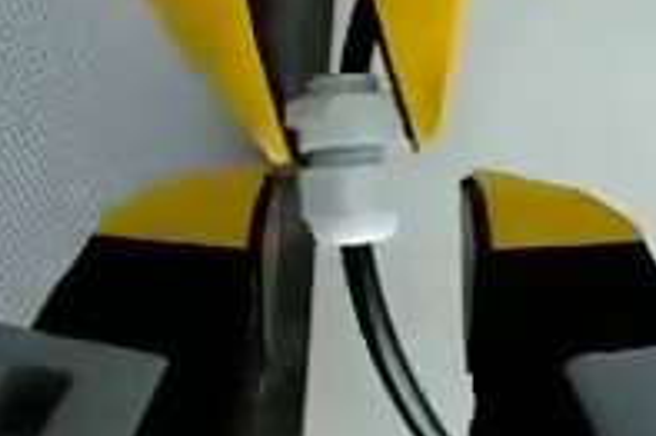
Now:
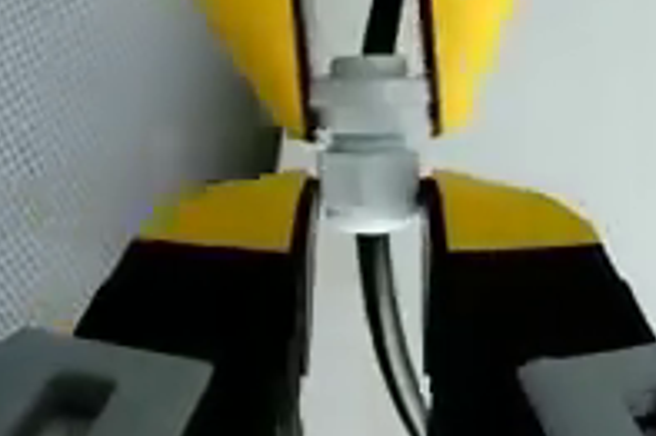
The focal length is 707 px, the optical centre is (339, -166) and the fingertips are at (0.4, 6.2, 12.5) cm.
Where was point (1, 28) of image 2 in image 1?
[54, 89]
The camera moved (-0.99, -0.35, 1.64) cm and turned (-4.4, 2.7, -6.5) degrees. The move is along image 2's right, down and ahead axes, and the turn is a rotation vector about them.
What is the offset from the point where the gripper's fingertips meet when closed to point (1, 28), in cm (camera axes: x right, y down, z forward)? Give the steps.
Match in image 1: (54, 89)
Lens distortion: too large to triangulate
Depth ~ 22.0 cm
Right of the camera ~ -11.8 cm
Down from the camera ~ 6.8 cm
From the fingertips = (right, down, depth) - fingertips = (-11.8, 6.8, 22.0) - (0.4, 6.2, 12.5) = (-12.2, 0.6, 9.5) cm
Between the fingers? no
